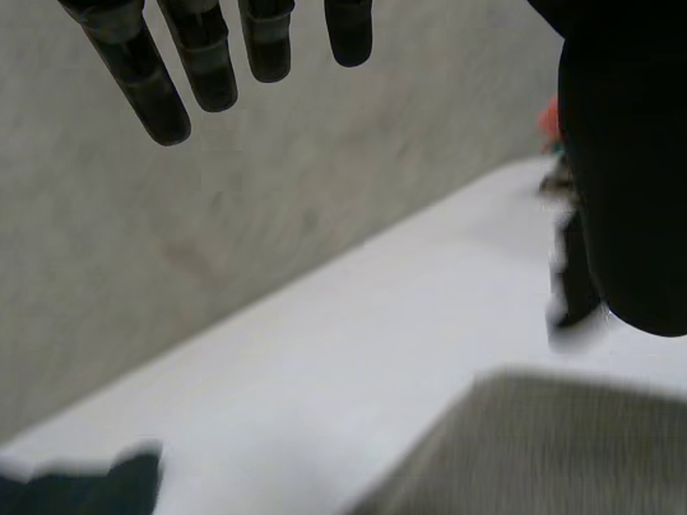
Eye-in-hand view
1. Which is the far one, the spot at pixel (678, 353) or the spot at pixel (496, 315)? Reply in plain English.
It's the spot at pixel (496, 315).
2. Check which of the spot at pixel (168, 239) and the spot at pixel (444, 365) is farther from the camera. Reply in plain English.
The spot at pixel (168, 239), by depth.
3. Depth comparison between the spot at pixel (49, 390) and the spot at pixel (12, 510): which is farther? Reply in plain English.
It's the spot at pixel (49, 390).
